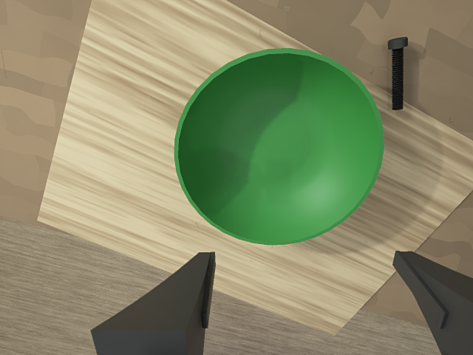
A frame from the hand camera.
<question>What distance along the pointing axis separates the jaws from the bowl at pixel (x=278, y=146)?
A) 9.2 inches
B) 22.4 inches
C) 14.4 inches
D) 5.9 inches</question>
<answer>D</answer>
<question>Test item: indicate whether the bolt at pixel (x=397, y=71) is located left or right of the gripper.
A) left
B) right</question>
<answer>B</answer>
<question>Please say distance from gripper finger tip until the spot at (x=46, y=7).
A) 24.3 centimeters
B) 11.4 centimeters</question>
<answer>A</answer>
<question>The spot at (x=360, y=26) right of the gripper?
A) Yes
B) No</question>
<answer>A</answer>
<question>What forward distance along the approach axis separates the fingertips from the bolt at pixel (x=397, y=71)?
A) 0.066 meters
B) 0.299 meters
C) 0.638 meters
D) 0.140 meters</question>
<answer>D</answer>
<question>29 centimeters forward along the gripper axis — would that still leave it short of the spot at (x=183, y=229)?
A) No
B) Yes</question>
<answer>A</answer>
